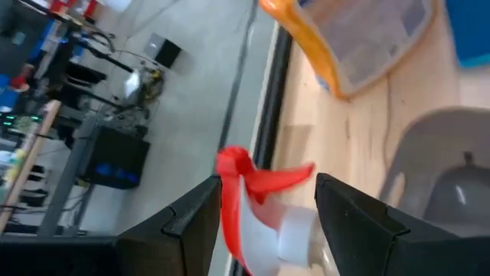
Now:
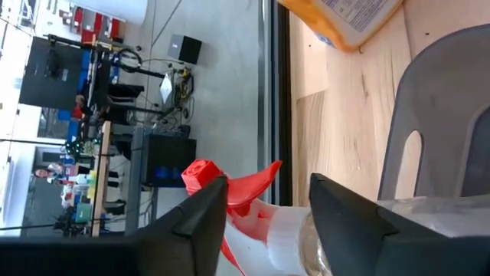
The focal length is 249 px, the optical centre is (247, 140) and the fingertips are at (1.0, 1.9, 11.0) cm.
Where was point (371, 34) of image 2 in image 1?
[361, 90]
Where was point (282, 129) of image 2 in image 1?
[267, 151]
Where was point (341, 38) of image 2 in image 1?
[337, 86]
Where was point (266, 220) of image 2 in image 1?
[279, 212]
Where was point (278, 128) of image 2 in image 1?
[263, 148]
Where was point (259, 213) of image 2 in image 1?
[272, 205]
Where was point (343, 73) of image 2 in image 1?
[331, 115]
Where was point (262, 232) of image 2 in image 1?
[275, 222]
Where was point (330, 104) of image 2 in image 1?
[315, 139]
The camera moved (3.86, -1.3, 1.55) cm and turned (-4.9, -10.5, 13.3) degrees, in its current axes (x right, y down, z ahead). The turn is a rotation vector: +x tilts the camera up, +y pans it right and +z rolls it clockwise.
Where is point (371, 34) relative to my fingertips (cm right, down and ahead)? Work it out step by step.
Match in image 1: (361, 90)
Lens distortion: small
Without the rotation = (361, 90) rotated by (4.9, 10.5, -13.3) degrees = (406, 27)
Parallax in x = 406 - 371 = 35 px
Pixels from centre = 406 - 247 = 159 px
Depth = (focal length * move right - pixels from centre * move ahead) / parallax = (249 * 3.86 - 159 * 1.55) / 35 = (961.14 - 246.45) / 35 = 714.69 / 35 = 20.4 cm
Right of the camera: about 10.3 cm
Down from the camera: about -8.8 cm
Offset = (right, down, depth) - fingertips = (10.3, -8.8, 20.4) - (1.0, 1.9, 11.0) = (9.3, -10.7, 9.4) cm
Between the fingers? no
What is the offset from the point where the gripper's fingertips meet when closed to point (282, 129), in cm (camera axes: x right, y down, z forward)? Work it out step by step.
Match in image 1: (267, 151)
Lens distortion: small
Without the rotation = (267, 151) rotated by (4.9, 10.5, -13.3) degrees = (313, 119)
Parallax in x = 313 - 282 = 31 px
Pixels from centre = 313 - 247 = 66 px
Depth = (focal length * move right - pixels from centre * move ahead) / parallax = (249 * 3.86 - 66 * 1.55) / 31 = (961.14 - 102.3) / 31 = 858.84 / 31 = 27.7 cm
Right of the camera = (x - centre x) * depth / focal length = (282 - 247) * 27.7 / 249 = 3.9 cm
Down from the camera = (y - centre y) * depth / focal length = (129 - 140) * 27.7 / 249 = -1.2 cm
Offset = (right, down, depth) - fingertips = (3.9, -1.2, 27.7) - (1.0, 1.9, 11.0) = (2.9, -3.1, 16.7) cm
Between the fingers? no
